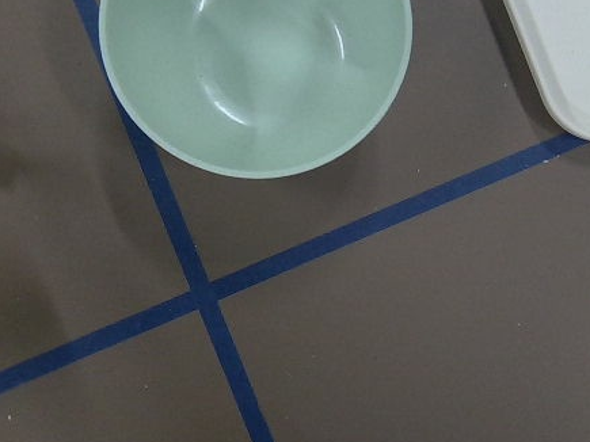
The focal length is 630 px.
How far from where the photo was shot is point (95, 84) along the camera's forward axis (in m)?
0.32

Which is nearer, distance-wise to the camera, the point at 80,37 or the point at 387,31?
the point at 387,31

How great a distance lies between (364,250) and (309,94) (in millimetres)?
84

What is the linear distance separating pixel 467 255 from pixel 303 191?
91 mm

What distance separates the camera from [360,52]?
296 mm

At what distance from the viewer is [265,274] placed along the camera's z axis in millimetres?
322

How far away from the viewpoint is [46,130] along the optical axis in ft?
1.06

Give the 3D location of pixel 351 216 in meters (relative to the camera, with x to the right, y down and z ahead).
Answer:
(0.029, -0.002, 0.322)

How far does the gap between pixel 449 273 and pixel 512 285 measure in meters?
0.03

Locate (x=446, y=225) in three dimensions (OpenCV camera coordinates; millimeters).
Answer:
(79, 3, 322)

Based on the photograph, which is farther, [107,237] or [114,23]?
[107,237]

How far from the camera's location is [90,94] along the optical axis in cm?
32.4

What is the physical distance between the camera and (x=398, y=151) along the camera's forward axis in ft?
1.06

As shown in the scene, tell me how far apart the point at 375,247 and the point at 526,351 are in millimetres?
95

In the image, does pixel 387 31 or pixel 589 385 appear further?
pixel 589 385

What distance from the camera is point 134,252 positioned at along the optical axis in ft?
1.06

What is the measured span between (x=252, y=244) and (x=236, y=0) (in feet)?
0.40

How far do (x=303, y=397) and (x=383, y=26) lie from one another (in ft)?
0.61

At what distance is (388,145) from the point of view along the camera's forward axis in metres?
0.32

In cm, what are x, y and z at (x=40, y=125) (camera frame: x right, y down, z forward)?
(-12.7, -4.8, 32.4)

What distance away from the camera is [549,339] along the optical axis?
320 mm
